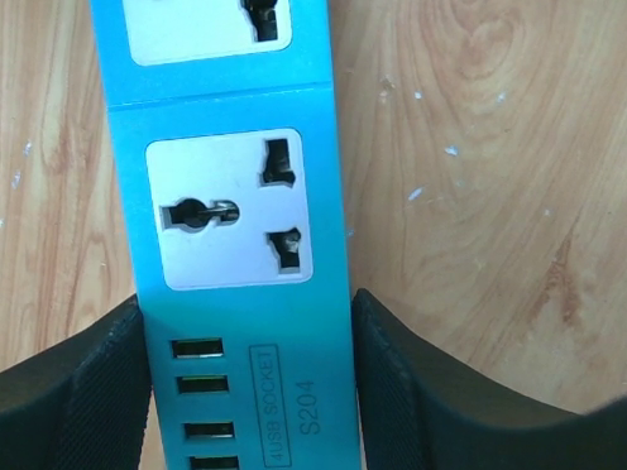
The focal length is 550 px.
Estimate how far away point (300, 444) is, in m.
0.13
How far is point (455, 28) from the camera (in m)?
0.13
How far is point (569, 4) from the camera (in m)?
0.12
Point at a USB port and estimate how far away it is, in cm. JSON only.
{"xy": [187, 349], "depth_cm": 12.9}
